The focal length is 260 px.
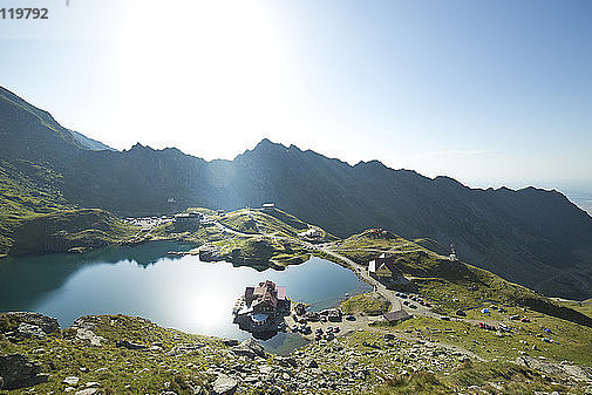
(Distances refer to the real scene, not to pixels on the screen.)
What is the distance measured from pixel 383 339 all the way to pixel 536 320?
42.5 meters

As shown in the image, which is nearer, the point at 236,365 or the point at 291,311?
the point at 236,365

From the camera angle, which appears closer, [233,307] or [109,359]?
[109,359]

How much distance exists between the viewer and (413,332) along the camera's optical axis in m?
51.1

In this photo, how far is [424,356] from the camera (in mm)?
37605

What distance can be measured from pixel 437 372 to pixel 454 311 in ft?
147

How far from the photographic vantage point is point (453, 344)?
145 feet

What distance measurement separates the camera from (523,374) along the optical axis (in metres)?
26.6

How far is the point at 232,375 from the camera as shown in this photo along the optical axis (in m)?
28.9

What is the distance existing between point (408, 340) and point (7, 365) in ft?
169

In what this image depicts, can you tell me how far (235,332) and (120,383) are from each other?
41306 millimetres

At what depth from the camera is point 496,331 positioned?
52515mm

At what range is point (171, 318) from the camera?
7109 centimetres

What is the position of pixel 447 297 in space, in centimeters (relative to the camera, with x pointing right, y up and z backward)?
(4639, -3116, -7552)

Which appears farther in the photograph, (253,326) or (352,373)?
(253,326)

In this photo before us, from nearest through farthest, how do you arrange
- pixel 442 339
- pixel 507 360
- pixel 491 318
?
1. pixel 507 360
2. pixel 442 339
3. pixel 491 318

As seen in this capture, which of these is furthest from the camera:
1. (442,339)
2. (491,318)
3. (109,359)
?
(491,318)

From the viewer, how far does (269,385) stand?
90.1 feet

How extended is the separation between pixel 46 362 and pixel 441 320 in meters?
67.2

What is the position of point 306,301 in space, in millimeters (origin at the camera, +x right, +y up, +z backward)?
(3988, -33037, -79946)

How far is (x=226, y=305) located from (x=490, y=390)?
68848 millimetres

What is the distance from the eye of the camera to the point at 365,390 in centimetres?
2660

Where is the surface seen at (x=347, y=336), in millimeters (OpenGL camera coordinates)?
(11134, -29462, -53264)
